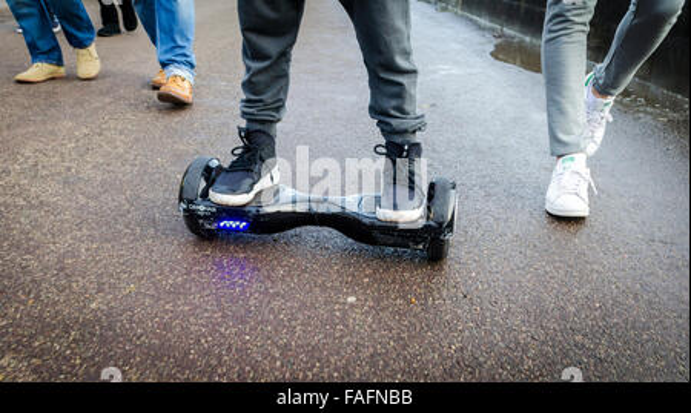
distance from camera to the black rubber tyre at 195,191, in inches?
roughly 42.3 in
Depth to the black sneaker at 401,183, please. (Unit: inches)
roughly 42.0 in
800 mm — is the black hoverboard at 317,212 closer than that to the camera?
no
